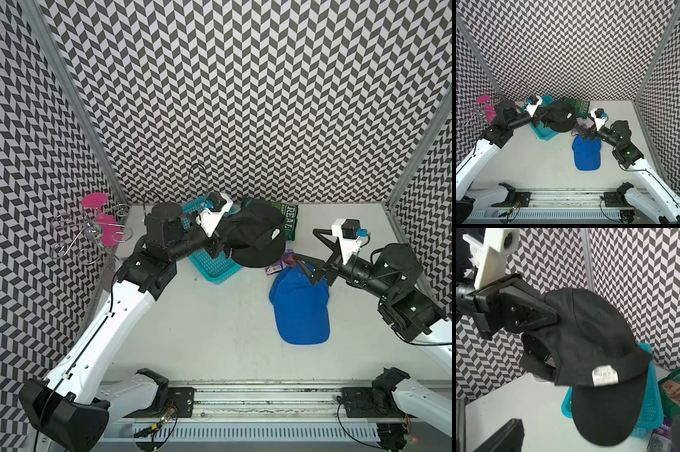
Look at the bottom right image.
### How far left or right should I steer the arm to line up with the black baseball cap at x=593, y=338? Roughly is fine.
1 centimetre right.

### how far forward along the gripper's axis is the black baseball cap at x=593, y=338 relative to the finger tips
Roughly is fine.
10 centimetres.

